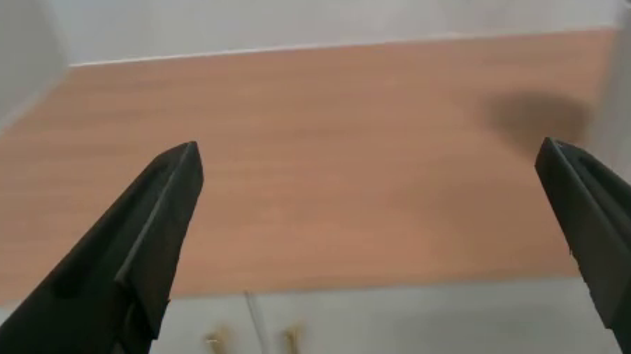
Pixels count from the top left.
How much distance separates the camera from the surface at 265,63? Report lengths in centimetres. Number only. 85.7
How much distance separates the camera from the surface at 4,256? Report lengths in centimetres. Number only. 50.7
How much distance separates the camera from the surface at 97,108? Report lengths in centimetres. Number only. 77.7
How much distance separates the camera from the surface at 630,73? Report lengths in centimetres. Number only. 38.3
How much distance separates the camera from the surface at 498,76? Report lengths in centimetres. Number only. 72.9
